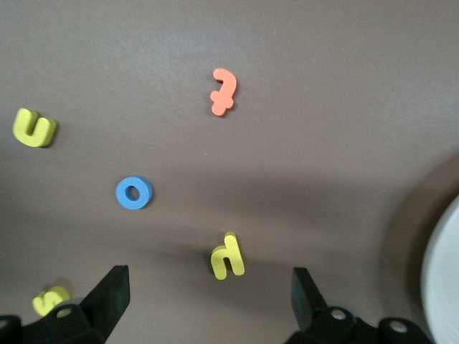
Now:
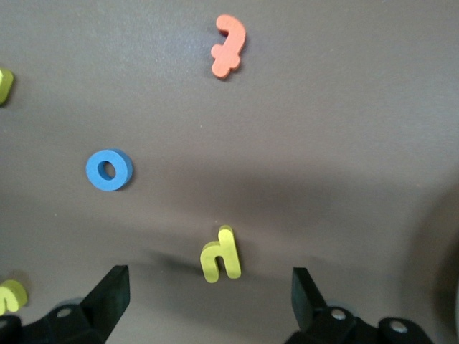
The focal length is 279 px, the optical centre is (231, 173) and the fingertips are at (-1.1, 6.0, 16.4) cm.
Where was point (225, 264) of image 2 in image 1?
[231, 264]
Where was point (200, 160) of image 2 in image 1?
[206, 180]
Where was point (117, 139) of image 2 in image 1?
[139, 167]
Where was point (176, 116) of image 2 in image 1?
[185, 147]
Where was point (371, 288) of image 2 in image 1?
[353, 273]
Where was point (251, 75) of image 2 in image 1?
[243, 112]
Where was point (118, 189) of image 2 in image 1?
[142, 208]
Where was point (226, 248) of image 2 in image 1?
[231, 250]
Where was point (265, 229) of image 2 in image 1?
[263, 232]
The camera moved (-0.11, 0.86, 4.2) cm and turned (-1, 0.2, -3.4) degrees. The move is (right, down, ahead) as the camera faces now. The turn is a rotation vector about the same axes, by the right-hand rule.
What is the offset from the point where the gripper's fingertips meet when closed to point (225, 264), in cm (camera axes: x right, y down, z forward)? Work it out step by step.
Match in image 1: (231, 264)
Lens distortion: small
Without the rotation = (231, 264) rotated by (1, -0.2, 3.4) degrees = (225, 258)
Parallax in y = 258 - 264 = -6 px, too small to triangulate
Estimated depth ~ 17.3 cm
Right of the camera = (x - centre x) * depth / focal length = (225 - 231) * 17.3 / 279 = -0.4 cm
Down from the camera = (y - centre y) * depth / focal length = (264 - 173) * 17.3 / 279 = 5.6 cm
Offset = (right, down, depth) - fingertips = (-0.4, 5.6, 17.3) - (-1.1, 6.0, 16.4) = (0.7, -0.4, 0.9) cm
Between the fingers? maybe
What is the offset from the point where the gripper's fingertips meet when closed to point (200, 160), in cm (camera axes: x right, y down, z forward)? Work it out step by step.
Match in image 1: (206, 180)
Lens distortion: small
Without the rotation = (206, 180) rotated by (1, -0.2, 3.4) degrees = (205, 174)
Parallax in y = 174 - 160 = 14 px
Pixels from centre = 174 - 173 = 1 px
Depth = (focal length * move down - pixels from centre * move ahead) / parallax = (279 * 0.86 - 1 * 4.2) / 14 = (239.94 - 4.2) / 14 = 235.74 / 14 = 16.8 cm
Right of the camera = (x - centre x) * depth / focal length = (200 - 231) * 16.8 / 279 = -1.9 cm
Down from the camera = (y - centre y) * depth / focal length = (160 - 173) * 16.8 / 279 = -0.8 cm
Offset = (right, down, depth) - fingertips = (-1.9, -0.8, 16.8) - (-1.1, 6.0, 16.4) = (-0.8, -6.8, 0.4) cm
Between the fingers? no
